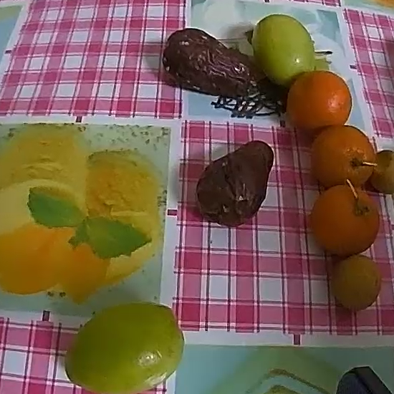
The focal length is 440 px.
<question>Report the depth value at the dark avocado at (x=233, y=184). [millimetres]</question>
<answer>199 millimetres</answer>
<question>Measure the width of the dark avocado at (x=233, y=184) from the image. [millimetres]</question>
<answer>32 millimetres</answer>
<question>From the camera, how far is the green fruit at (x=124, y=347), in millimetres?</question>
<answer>168 millimetres</answer>
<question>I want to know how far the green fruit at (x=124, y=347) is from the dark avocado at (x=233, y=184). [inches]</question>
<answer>3.5 inches</answer>
